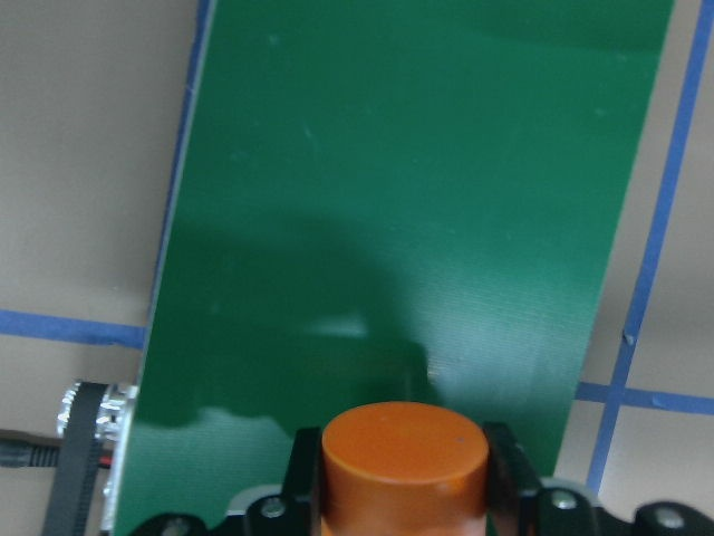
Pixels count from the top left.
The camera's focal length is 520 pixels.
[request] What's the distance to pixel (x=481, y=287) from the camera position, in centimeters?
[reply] It's about 17.5cm away.
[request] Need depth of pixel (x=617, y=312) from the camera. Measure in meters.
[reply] Around 0.274m.
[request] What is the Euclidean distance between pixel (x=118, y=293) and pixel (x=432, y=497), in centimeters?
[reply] roughly 15.9cm
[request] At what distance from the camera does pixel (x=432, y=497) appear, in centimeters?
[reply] Somewhere near 12.2cm.
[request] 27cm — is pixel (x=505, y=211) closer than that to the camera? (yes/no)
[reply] yes
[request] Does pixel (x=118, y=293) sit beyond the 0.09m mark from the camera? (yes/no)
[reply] yes
